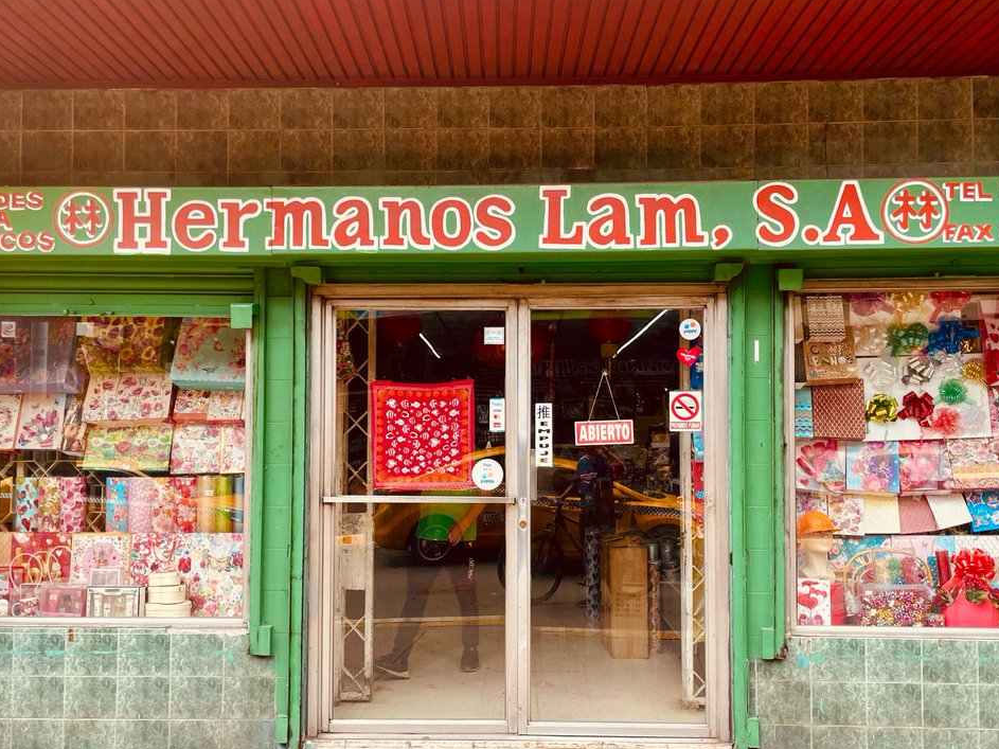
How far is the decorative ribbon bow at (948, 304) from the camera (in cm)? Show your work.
Endpoints: (930, 297), (971, 297)
Real span ≈ 24.7 cm
Apparent span = 971 - 930 = 41 px
Focal length ≈ 810 px
Depth = focal length · real span / apparent span = 810 · 24.7 / 41 = 488.0 cm
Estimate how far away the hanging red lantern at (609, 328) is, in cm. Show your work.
Endpoints: (587, 327), (631, 327)
Real span ≈ 26.0 cm
Apparent span = 631 - 587 = 44 px
Depth = focal length · real span / apparent span = 810 · 26.0 / 44 = 478.6 cm
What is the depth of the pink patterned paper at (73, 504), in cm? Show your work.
Endpoints: (72, 476), (72, 532)
Real span ≈ 34.9 cm
Apparent span = 532 - 476 = 56 px
Depth = focal length · real span / apparent span = 810 · 34.9 / 56 = 504.8 cm
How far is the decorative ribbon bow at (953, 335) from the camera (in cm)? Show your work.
Endpoints: (928, 338), (980, 336)
Real span ≈ 31.5 cm
Apparent span = √((980 - 928)² + (338 - 336)²) = 52 px
Depth = focal length · real span / apparent span = 810 · 31.5 / 52 = 490.7 cm
